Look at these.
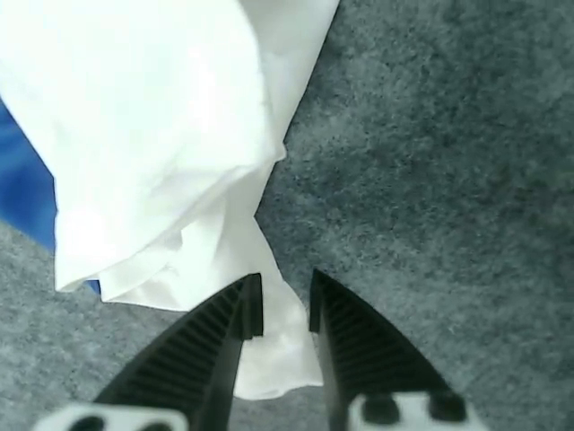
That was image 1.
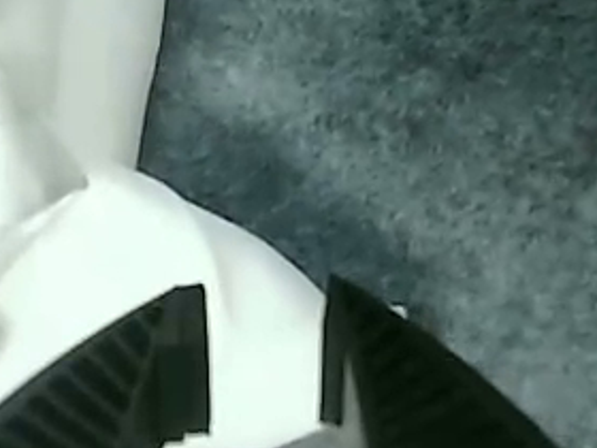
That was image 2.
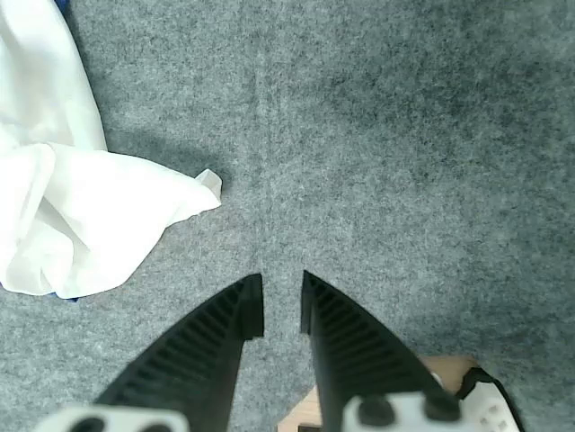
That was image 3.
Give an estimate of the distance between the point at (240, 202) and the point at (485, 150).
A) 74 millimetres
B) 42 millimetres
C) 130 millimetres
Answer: C
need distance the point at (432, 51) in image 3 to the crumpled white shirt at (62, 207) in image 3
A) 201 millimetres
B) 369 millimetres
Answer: A
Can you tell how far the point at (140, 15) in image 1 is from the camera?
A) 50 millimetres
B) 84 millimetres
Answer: B
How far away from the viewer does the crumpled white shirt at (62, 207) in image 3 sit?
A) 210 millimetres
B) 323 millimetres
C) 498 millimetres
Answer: A
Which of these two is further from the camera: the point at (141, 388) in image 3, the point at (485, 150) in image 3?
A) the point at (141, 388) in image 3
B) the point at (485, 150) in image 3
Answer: B
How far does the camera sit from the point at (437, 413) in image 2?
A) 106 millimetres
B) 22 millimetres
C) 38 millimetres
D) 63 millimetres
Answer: A
